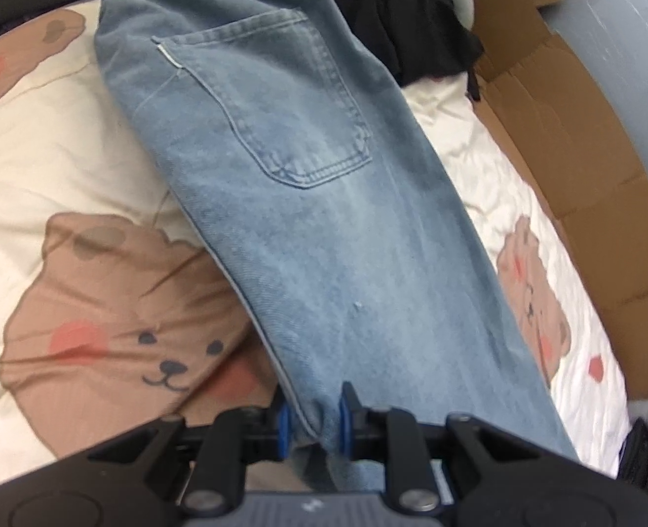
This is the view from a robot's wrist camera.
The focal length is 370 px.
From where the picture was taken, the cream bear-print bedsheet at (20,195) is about 16.0 cm away.
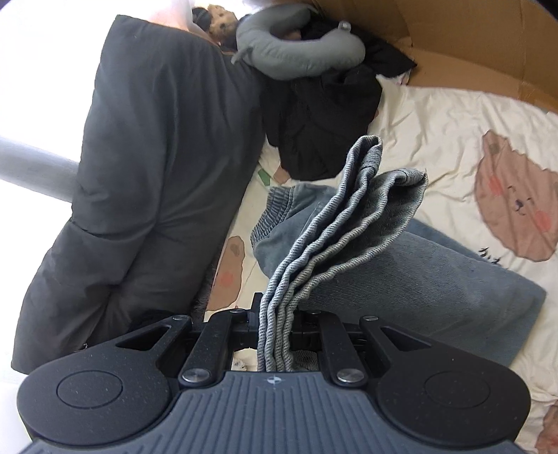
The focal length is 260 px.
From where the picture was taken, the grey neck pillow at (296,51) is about 42.8 cm away.
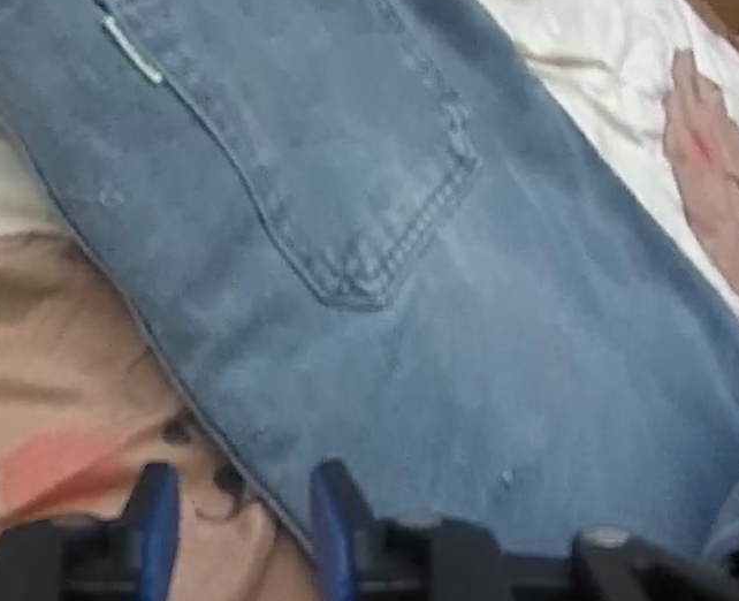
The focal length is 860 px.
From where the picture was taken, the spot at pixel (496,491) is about 31.0 cm away.
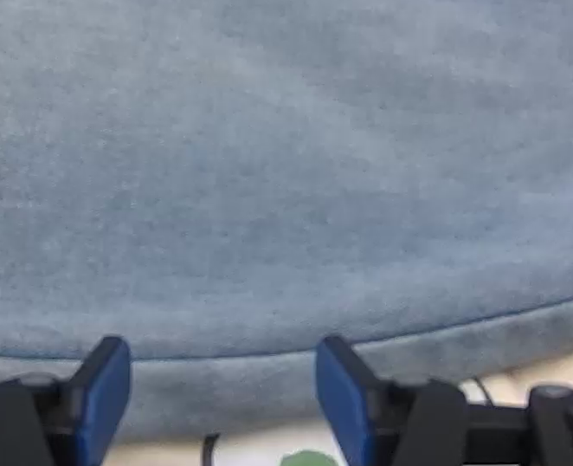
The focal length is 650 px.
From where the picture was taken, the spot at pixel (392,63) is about 26.8 cm away.
